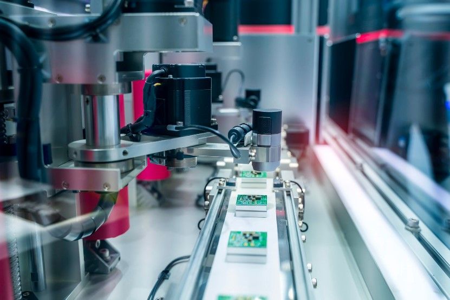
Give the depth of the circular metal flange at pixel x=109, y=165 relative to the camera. 90 centimetres.
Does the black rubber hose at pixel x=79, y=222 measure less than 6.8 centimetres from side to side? Yep.
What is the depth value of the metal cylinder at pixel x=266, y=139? 98 centimetres.
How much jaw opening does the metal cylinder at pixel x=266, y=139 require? 4 centimetres.
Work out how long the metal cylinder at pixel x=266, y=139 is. 9 centimetres.
